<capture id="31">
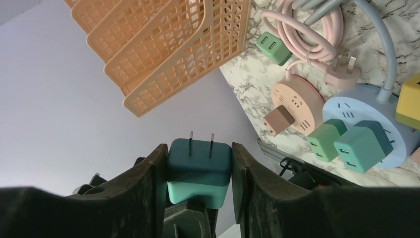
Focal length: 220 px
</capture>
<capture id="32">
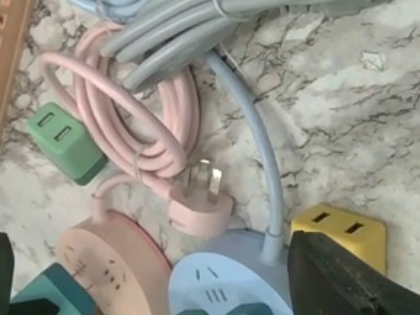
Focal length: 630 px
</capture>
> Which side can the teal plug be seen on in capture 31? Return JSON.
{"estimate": "right"}
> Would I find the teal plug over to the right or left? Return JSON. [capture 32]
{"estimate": "left"}
